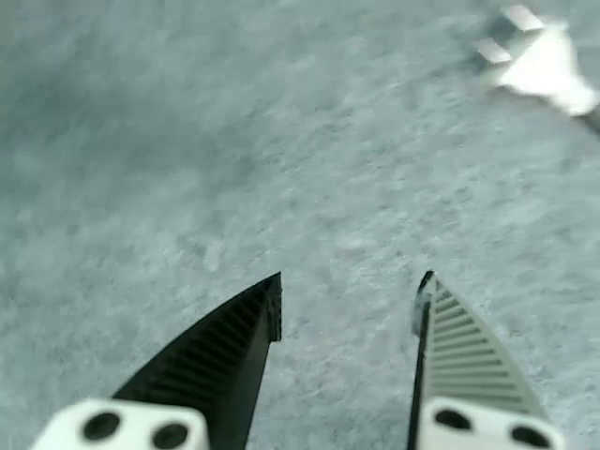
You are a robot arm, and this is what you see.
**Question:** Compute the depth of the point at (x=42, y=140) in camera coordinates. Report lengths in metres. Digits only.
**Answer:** 0.166

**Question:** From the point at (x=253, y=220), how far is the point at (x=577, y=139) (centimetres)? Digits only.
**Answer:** 13.3

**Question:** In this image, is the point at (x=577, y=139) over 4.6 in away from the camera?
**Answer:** Yes

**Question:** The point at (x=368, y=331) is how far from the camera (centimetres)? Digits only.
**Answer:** 21.0

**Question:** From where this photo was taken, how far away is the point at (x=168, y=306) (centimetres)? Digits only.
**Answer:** 20.3

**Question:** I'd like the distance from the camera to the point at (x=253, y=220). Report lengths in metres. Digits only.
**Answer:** 0.182

